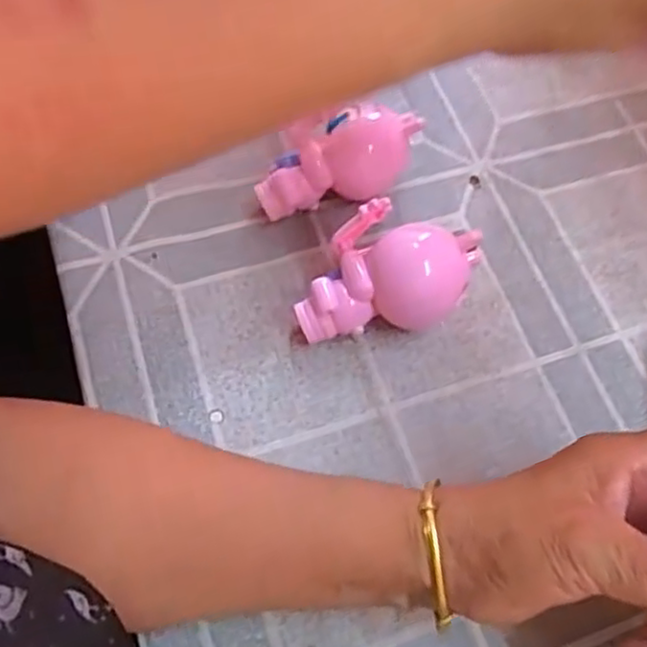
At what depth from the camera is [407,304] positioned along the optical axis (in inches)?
13.97

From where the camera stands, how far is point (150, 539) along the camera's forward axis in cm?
28.0

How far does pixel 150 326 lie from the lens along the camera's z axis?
0.380 meters

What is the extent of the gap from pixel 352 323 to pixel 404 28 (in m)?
0.228

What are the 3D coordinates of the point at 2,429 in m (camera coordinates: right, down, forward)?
(-0.137, 0.045, 0.299)

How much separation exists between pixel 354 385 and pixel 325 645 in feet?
0.415

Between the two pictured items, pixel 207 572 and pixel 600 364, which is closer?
pixel 207 572

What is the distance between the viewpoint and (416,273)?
346 mm

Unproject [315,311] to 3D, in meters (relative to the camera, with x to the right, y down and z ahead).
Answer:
(-0.004, -0.006, 0.353)

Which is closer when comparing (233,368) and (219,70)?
(219,70)

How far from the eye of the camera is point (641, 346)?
0.377 m

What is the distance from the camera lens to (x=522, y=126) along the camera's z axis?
1.452ft

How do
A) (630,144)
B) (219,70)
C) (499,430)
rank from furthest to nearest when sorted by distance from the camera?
(630,144)
(499,430)
(219,70)

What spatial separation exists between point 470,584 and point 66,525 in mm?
162

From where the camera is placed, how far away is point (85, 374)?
368mm

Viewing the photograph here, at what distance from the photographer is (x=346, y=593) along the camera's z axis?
0.278m

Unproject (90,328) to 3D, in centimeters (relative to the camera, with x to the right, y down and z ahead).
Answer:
(-12.6, 0.3, 37.7)

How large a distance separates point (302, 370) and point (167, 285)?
0.303 ft

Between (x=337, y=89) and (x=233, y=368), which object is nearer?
(x=337, y=89)

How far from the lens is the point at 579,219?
41.3 cm

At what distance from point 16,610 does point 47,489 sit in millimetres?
90

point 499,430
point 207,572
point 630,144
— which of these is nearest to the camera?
point 207,572

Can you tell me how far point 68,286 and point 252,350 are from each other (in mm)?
109
